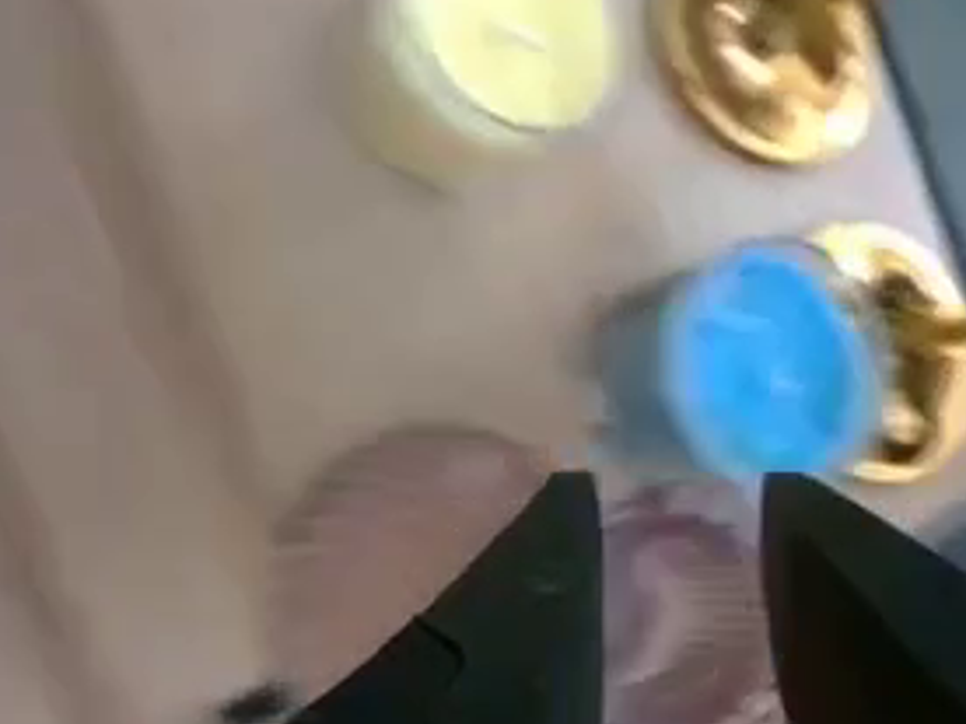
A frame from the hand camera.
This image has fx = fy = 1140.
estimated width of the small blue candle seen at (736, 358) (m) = 0.059
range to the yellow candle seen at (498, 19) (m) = 0.218
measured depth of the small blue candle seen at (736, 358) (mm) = 233
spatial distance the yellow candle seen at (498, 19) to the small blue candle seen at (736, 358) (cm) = 8.2
